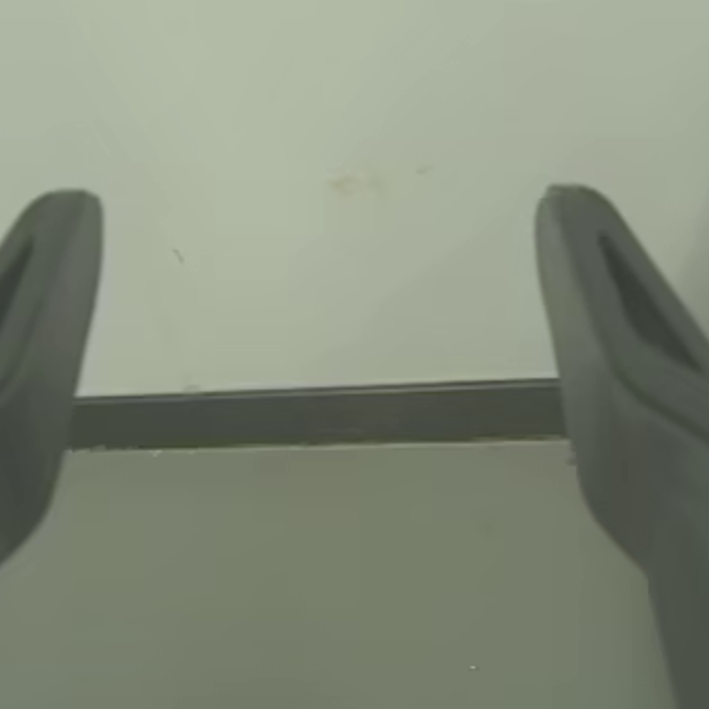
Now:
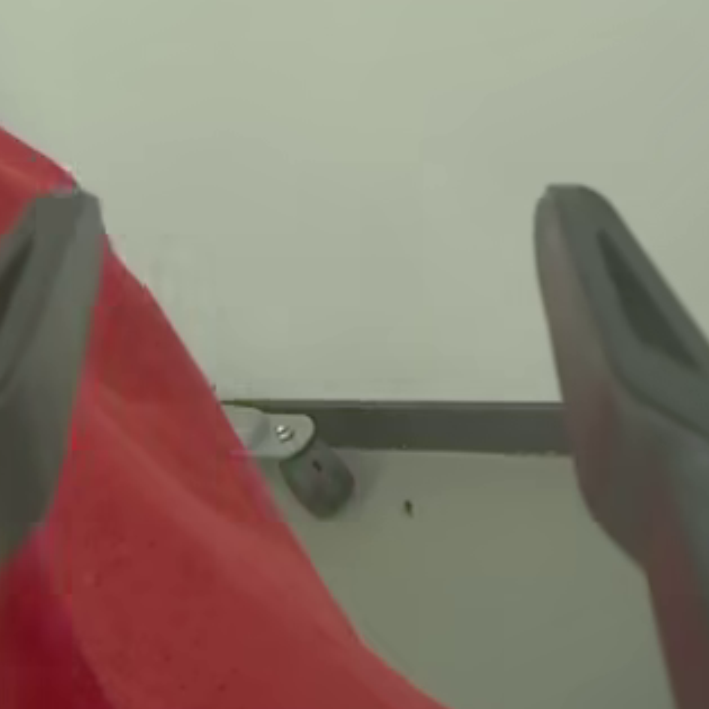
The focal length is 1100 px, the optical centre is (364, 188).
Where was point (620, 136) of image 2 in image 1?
[92, 116]
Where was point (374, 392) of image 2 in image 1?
out of view
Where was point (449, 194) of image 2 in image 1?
out of view
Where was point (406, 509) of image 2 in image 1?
out of view
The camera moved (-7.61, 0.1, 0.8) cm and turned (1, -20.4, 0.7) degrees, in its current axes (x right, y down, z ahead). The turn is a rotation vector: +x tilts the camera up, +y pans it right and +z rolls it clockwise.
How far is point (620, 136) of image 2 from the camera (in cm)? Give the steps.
In image 1: (92, 116)
Lens distortion: small
With the camera's turn undone = (92, 116) rotated by (-1, 20.4, -0.7) degrees = (489, 138)
Disparity in x = 489 - 620 = -131 px
Pixels from centre = 489 - 364 = 125 px
Depth = (focal length * move right - pixels from centre * move ahead) / disparity = (1100 * (-7.61) - 125 * 0.8) / (-131) = (-8371 - 100) / (-131) = -8471 / (-131) = 64.7 cm
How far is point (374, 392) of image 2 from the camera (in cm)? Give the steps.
In image 1: out of view, so can't triangulate
Depth by eye: about 89.4 cm
